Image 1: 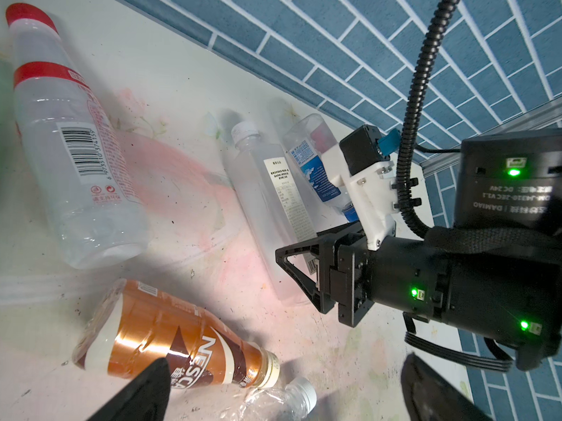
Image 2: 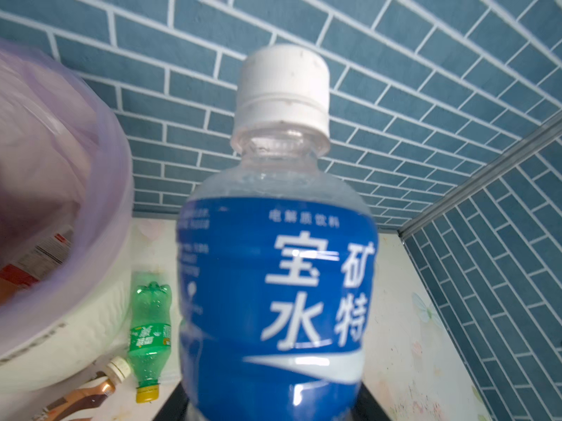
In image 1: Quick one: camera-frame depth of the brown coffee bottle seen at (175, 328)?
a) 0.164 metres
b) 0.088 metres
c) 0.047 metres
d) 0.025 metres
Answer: a) 0.164 metres
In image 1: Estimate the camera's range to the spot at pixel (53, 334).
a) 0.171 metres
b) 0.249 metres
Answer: a) 0.171 metres
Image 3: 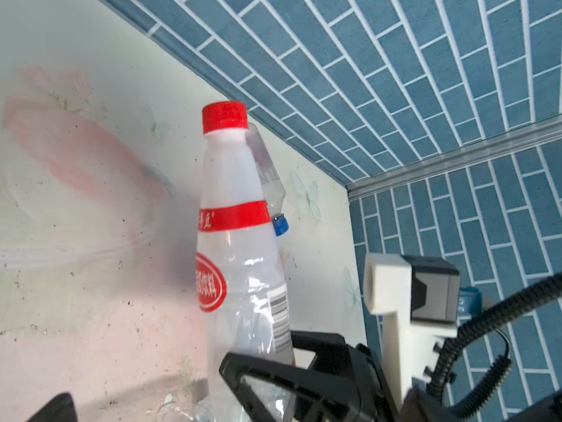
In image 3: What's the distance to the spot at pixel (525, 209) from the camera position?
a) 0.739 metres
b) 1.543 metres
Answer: a) 0.739 metres
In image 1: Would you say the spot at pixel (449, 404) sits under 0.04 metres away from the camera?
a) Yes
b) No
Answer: b) No
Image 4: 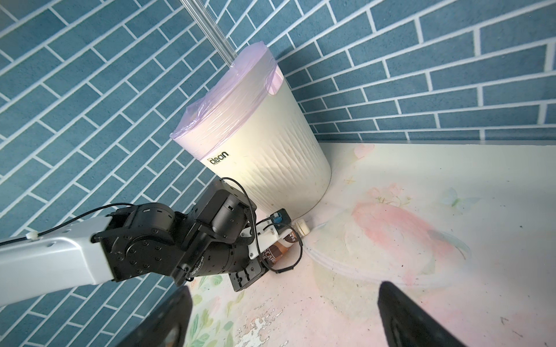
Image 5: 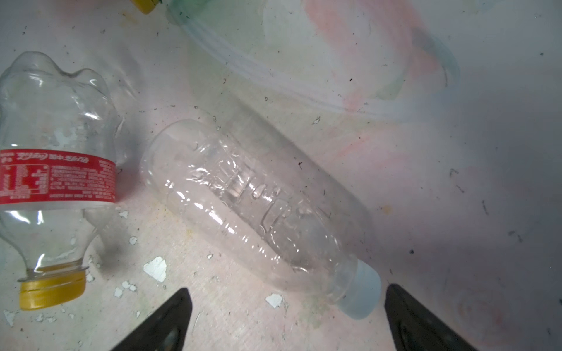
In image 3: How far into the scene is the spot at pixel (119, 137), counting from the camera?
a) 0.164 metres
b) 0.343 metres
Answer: b) 0.343 metres
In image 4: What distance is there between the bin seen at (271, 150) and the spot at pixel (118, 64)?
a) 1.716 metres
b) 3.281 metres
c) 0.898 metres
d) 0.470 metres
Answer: d) 0.470 metres
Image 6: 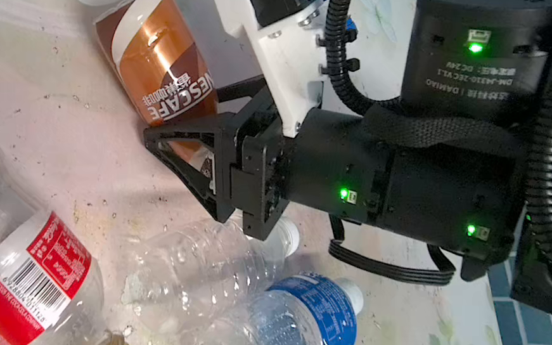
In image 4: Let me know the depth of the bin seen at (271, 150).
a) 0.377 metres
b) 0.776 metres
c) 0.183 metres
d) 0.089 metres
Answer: a) 0.377 metres
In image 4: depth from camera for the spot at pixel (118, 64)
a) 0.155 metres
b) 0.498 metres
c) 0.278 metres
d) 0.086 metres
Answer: b) 0.498 metres
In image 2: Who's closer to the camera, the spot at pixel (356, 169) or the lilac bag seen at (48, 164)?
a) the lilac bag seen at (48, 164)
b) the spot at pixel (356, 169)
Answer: a) the lilac bag seen at (48, 164)
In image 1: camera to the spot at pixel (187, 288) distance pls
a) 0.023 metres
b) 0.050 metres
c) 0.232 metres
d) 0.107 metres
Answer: c) 0.232 metres
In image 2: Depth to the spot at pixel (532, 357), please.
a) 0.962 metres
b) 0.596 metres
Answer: b) 0.596 metres
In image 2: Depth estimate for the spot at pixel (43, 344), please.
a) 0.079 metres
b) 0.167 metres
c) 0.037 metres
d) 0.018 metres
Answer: b) 0.167 metres
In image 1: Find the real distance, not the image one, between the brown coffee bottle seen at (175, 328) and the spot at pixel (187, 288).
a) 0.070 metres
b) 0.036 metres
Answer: a) 0.070 metres
